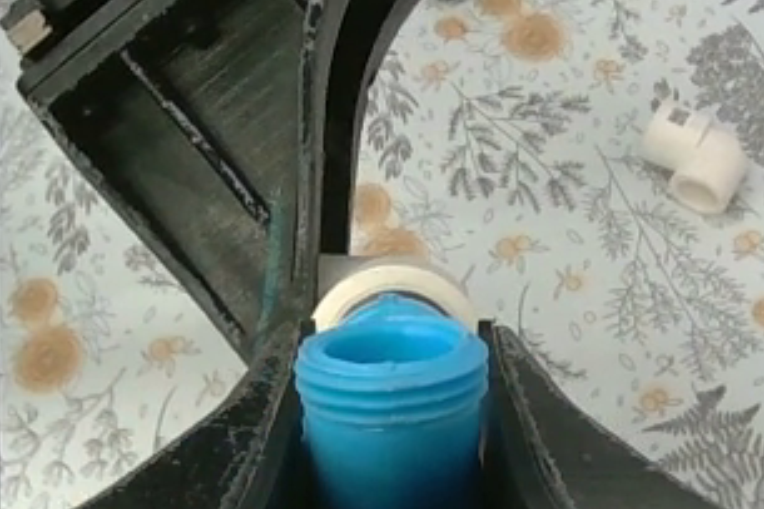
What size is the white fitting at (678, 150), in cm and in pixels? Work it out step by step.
Actual size ≈ 5.9 cm
Edges: (644, 131), (738, 184)
Size in the image = √((738 - 644)² + (184 - 131)²) = 108 px
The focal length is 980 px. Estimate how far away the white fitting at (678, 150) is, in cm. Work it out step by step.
Depth = focal length · actual size / size in the image = 980 · 5.9 / 108 = 53.5 cm
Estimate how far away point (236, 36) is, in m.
0.22
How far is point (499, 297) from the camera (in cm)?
54.3
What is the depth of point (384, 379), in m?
0.10
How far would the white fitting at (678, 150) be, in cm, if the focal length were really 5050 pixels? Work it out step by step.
Depth = focal length · actual size / size in the image = 5050 · 5.9 / 108 = 275.9 cm
